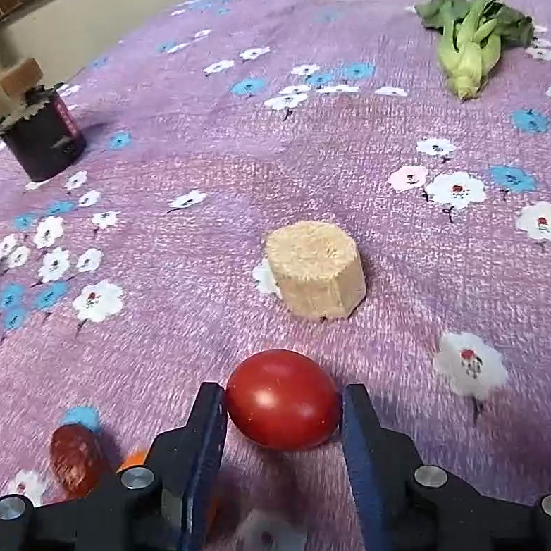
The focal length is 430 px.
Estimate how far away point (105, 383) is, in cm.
16.3
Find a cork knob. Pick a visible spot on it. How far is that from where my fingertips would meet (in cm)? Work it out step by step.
Where the fingertips would meet: pixel (283, 403), depth ≈ 12.9 cm
Cork knob: pixel (313, 258), depth ≈ 14.6 cm
Ahead = object depth − fingertip depth = 14.6 − 12.9 = 1.7 cm
Right of the fingertips ≈ 1.0 cm
Down from the fingertips ≈ -4.5 cm
Straight-line distance = √(ahead² + right² + down²) = √(1.7² + 1.0² + (-4.5)²) = 4.9 cm
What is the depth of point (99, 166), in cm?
27.2
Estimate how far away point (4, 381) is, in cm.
17.8
